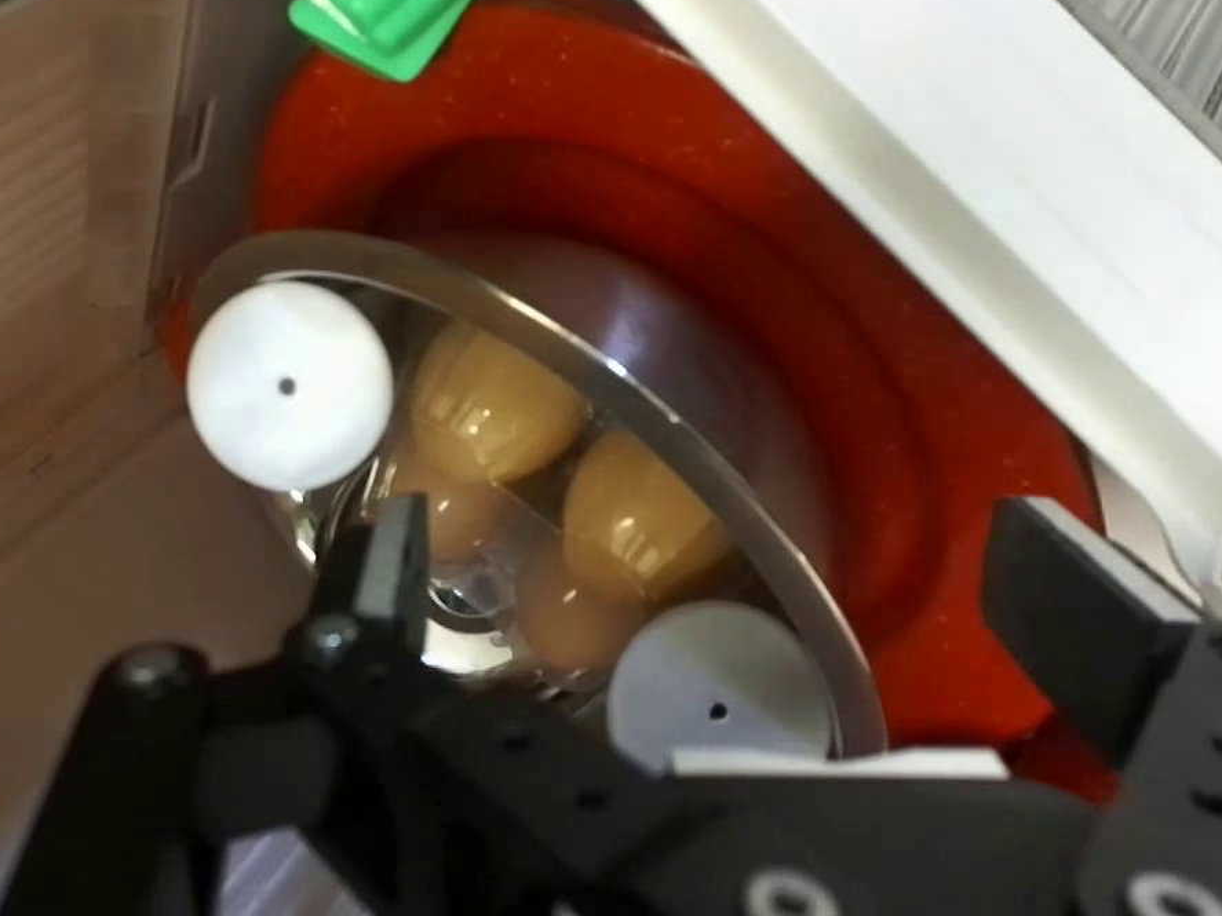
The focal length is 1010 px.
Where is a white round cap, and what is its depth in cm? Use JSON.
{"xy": [290, 362], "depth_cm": 21.2}
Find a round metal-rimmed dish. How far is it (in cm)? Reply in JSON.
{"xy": [535, 287], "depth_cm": 19.6}
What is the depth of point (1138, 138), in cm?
18.2
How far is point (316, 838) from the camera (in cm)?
11.6
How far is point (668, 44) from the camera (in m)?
0.190
